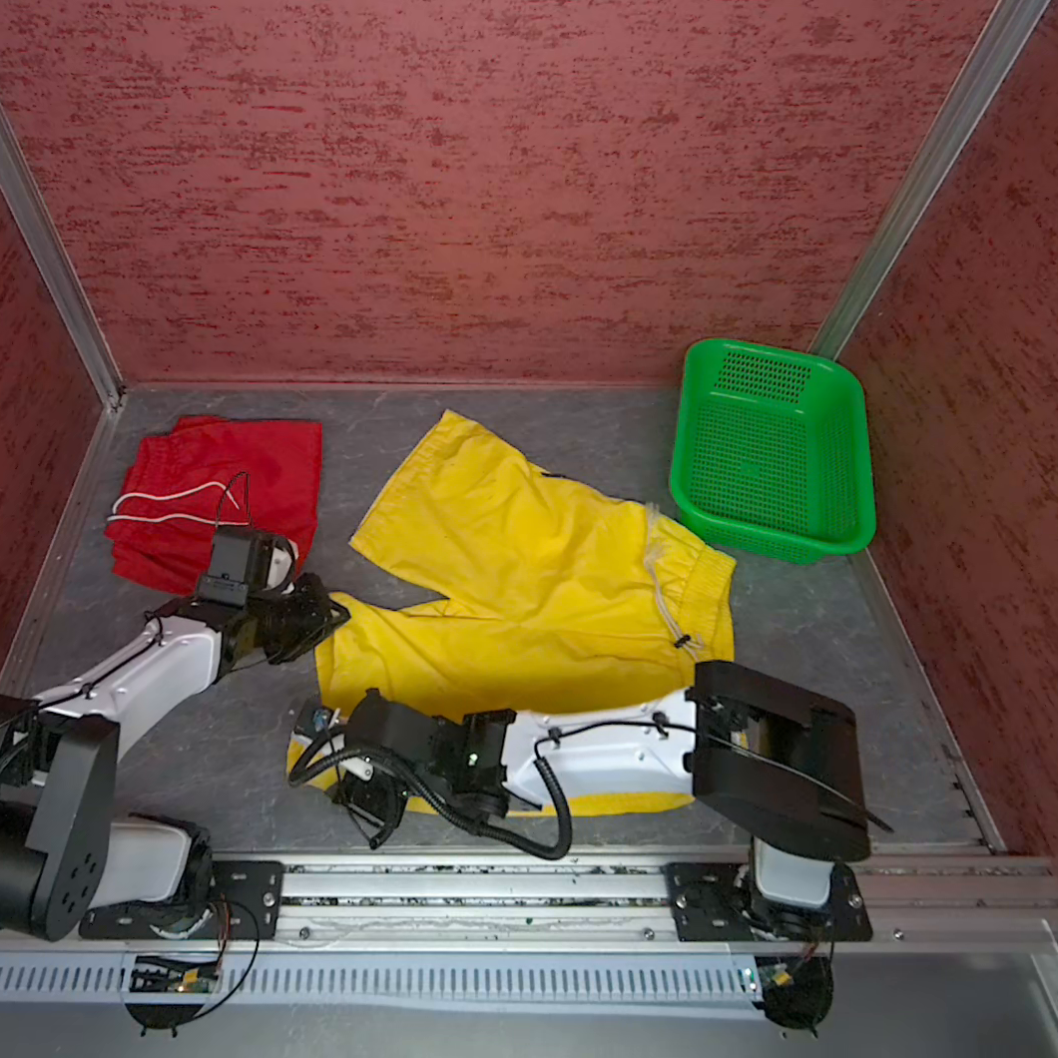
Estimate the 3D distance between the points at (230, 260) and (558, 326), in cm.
52.0
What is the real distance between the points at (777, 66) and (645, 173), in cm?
18.4
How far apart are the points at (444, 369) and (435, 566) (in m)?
0.39
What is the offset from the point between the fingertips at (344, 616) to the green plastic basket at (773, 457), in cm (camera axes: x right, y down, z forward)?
64.7, -19.8, 23.4
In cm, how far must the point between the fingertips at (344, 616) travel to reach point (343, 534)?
15.7
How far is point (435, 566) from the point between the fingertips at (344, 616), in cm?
16.5
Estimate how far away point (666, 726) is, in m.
0.50
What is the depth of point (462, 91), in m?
0.88
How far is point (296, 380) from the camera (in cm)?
127.2
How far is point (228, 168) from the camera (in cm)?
95.9
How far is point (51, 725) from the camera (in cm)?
47.1
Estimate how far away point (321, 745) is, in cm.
68.0
